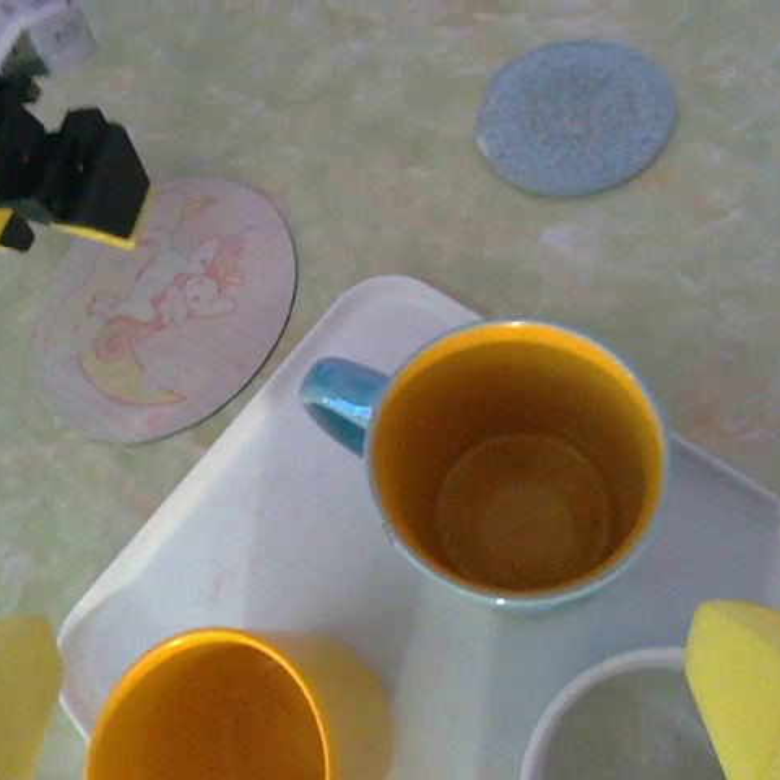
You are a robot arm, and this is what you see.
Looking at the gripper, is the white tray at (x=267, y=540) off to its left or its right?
Left
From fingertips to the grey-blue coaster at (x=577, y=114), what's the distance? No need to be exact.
13 inches
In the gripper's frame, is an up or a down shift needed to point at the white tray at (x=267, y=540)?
Down
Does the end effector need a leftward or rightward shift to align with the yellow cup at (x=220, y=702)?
Left
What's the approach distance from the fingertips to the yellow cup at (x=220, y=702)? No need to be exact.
5 inches
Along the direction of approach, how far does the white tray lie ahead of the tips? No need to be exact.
7 inches
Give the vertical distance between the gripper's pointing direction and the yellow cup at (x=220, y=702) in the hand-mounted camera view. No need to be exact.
6 inches down
